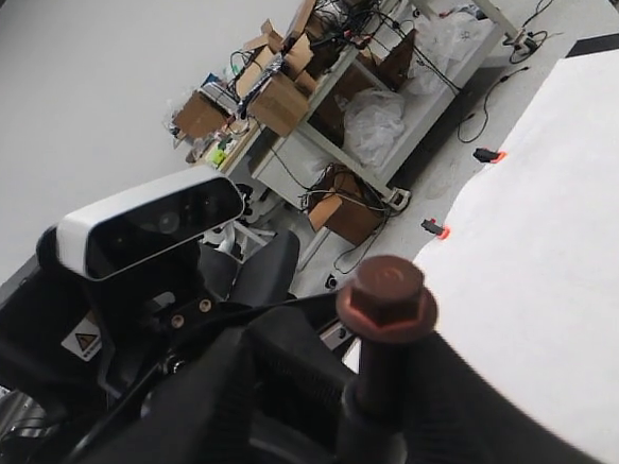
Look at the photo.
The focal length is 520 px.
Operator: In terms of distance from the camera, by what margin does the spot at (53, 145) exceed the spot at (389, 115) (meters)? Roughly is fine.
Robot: Along the optical axis, the spot at (53, 145) is offset behind the spot at (389, 115) by 1.3 m.
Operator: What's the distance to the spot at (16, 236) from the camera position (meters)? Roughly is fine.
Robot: The spot at (16, 236) has a depth from the camera of 4.1 m.
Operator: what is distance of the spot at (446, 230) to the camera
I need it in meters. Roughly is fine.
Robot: Looking through the camera, the spot at (446, 230) is about 0.7 m away.
